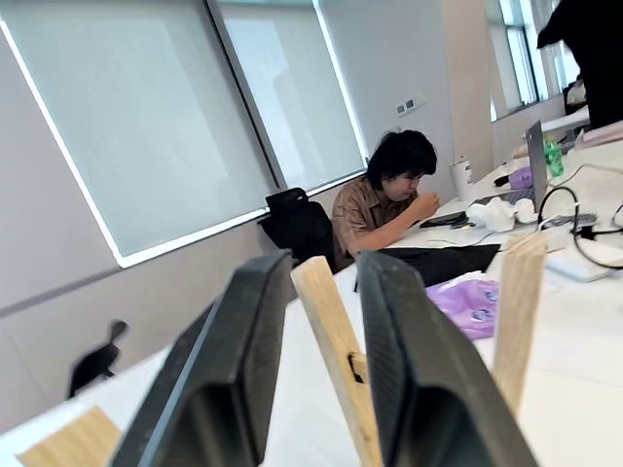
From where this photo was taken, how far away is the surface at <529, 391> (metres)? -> Approx. 0.325m.
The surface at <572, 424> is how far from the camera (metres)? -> Approx. 0.276m.
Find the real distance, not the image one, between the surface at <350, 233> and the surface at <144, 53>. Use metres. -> Approx. 1.583m.
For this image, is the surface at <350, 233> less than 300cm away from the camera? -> Yes.
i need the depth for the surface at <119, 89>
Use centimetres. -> Approx. 155.6cm.
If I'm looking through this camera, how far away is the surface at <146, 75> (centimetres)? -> Approx. 163.4cm.
